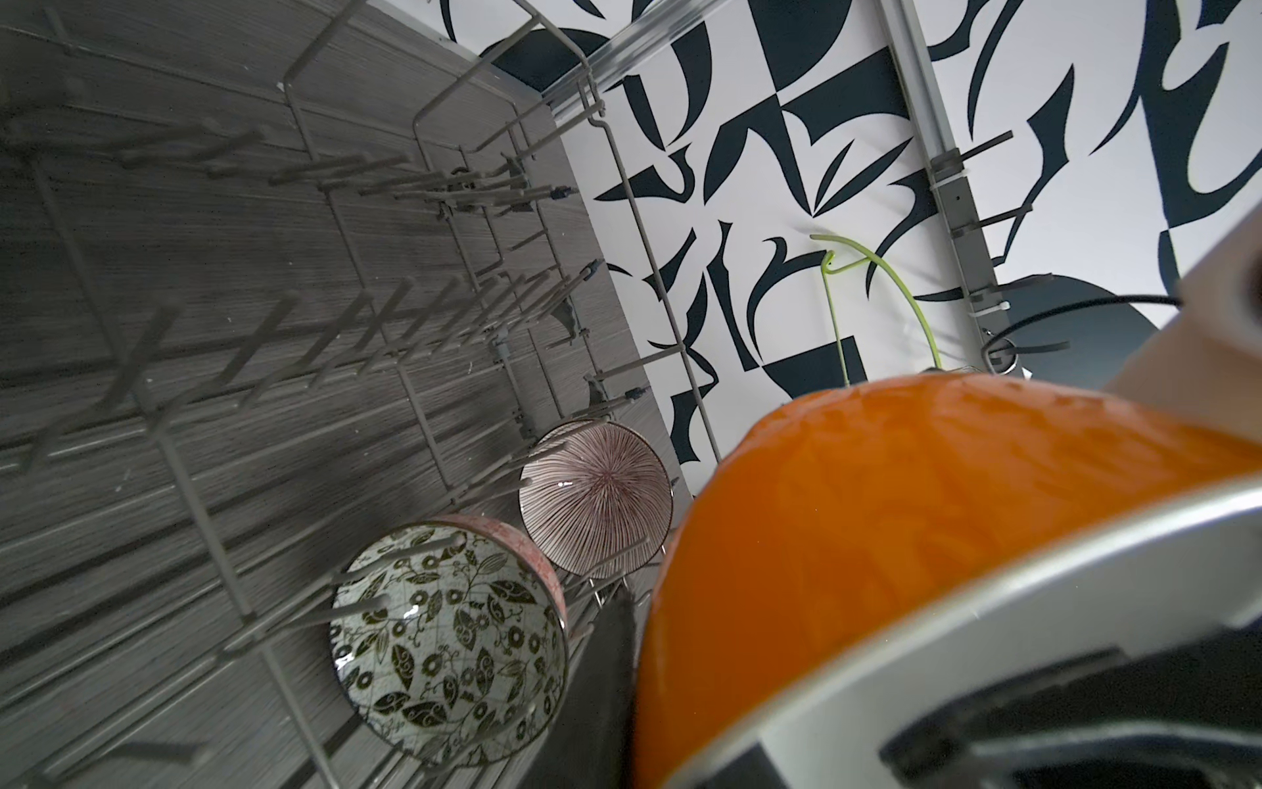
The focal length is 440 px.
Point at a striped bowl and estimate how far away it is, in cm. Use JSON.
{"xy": [593, 495], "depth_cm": 36.0}
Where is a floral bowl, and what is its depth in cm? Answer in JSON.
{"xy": [447, 638], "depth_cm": 25.5}
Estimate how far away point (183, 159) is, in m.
0.228
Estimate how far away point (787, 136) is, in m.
0.596
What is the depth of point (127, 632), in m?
0.171
